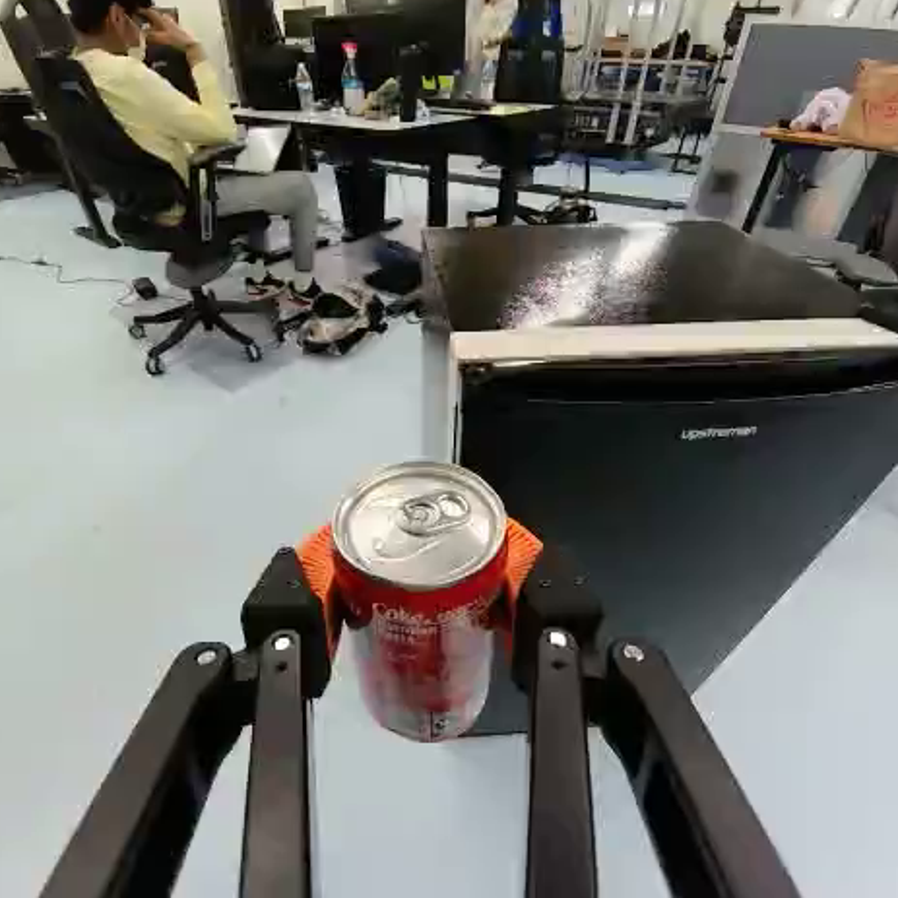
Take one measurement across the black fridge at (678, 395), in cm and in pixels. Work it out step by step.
Actual size ~ 58.0 cm
Edge pixels: (486, 228), (836, 532)
Size in the image = sqrt((836 - 486)**2 + (532 - 228)**2) = 464 px
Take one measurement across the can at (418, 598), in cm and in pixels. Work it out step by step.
Actual size ~ 10.3 cm
Edge pixels: (418, 462), (418, 739)
Size in the image = 739 - 462 = 277 px
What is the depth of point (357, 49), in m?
2.01
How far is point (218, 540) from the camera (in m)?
1.25
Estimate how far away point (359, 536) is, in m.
0.14
